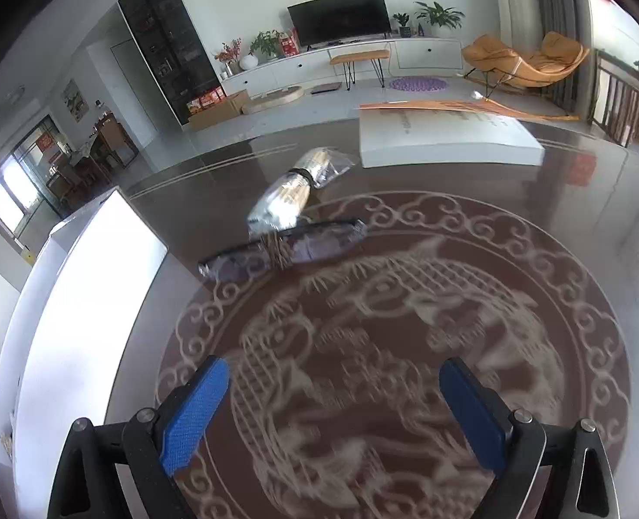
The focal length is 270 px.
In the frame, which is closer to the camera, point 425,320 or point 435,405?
point 435,405

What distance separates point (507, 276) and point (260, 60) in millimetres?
3013

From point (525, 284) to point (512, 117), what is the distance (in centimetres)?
23.6

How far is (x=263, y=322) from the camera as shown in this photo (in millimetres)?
178

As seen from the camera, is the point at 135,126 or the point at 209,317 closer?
the point at 209,317

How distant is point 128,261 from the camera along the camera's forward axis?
0.750 feet

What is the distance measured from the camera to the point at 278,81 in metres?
2.245

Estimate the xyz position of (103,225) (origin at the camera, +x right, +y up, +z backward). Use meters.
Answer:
(-0.210, 0.039, -0.197)

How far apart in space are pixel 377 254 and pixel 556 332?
0.447 ft

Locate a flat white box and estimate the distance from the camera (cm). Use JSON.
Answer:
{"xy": [445, 136], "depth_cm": 22.3}

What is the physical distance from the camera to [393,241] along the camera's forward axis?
0.190 meters

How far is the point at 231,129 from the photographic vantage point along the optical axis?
7.039 ft

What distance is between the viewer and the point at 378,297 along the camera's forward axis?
0.166 meters

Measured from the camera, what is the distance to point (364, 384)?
0.134m

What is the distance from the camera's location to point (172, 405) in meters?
0.070

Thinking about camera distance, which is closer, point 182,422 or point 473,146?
point 182,422

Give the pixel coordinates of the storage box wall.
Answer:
(80, 298)

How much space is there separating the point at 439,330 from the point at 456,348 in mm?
15

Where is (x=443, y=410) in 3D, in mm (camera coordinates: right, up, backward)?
(64, -78, -112)
